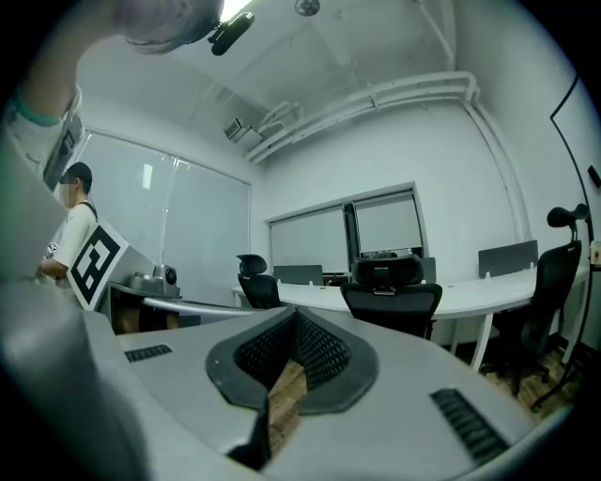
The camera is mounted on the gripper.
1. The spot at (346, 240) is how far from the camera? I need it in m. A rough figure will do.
1.6 meters, roughly.
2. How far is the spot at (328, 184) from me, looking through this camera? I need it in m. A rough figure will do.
Roughly 1.7 meters.
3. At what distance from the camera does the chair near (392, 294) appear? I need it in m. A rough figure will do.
That's 0.5 meters.
